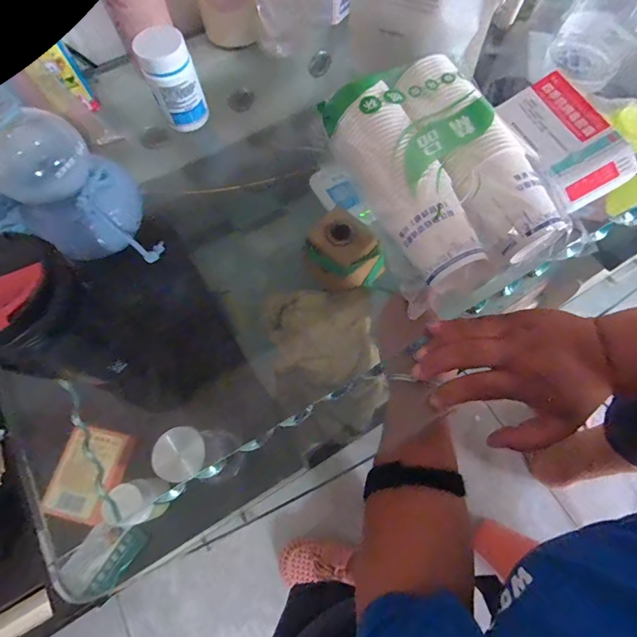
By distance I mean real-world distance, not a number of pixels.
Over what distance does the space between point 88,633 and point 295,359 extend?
747mm

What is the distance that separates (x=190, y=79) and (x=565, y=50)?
46.4cm

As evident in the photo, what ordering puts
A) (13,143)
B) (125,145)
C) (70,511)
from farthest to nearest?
(125,145), (70,511), (13,143)

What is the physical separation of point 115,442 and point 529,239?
477 millimetres

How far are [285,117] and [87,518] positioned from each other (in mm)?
618

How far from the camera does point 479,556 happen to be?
65.3 centimetres

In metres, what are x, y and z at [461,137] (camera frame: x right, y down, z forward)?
(0.129, -0.164, 0.335)

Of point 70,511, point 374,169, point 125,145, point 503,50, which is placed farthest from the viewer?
point 503,50

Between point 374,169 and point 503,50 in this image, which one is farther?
point 503,50

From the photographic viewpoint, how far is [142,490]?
371mm

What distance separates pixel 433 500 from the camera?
32.5 cm

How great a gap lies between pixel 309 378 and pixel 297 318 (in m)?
0.082

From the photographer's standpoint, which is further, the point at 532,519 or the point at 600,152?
the point at 532,519

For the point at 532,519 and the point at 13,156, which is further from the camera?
the point at 532,519

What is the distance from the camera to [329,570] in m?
0.642

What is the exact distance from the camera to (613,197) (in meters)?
0.388

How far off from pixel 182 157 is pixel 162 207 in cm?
8.6

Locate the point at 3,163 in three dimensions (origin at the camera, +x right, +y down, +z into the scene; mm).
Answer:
(-231, -114, 273)

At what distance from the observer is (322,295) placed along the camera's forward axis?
20.69 inches

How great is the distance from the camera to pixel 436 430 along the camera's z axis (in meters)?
0.357

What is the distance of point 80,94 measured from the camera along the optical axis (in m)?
0.437

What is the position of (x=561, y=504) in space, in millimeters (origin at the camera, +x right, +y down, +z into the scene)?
(478, 367, 731)

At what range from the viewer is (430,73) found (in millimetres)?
366
